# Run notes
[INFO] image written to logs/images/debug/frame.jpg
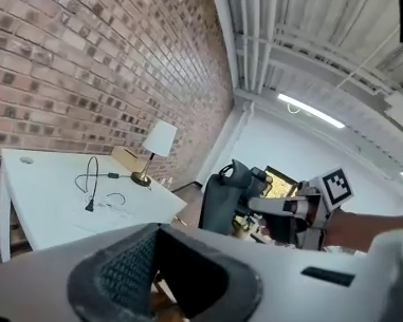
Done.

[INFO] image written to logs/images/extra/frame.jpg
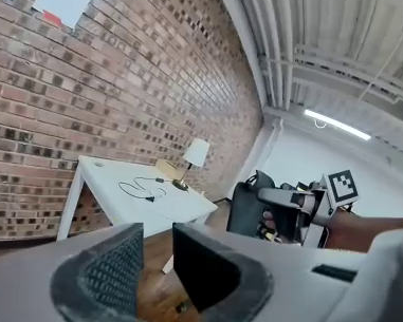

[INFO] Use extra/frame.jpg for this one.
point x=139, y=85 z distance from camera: 3 feet
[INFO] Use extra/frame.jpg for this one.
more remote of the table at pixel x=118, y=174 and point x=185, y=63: point x=185, y=63
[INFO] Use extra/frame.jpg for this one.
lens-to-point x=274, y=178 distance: 13 feet
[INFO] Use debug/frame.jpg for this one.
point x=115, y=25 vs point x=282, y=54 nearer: point x=115, y=25
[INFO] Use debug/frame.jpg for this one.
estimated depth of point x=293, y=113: 10 feet
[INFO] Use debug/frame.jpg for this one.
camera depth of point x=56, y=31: 1 foot
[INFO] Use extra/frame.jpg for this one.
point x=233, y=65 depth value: 6 feet
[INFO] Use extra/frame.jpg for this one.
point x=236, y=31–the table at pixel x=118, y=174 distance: 6 feet
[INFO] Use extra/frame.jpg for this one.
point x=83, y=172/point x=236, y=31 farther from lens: point x=236, y=31
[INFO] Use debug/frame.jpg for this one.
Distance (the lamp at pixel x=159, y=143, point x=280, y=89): 12 feet
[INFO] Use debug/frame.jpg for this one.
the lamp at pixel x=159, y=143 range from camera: 3 feet
